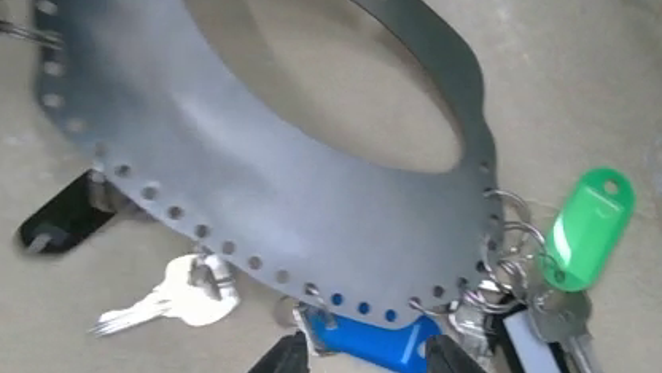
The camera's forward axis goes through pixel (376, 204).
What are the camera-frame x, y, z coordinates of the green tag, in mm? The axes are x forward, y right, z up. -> (246, 79, -1)
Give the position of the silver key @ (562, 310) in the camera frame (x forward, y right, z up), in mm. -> (244, 66, -37)
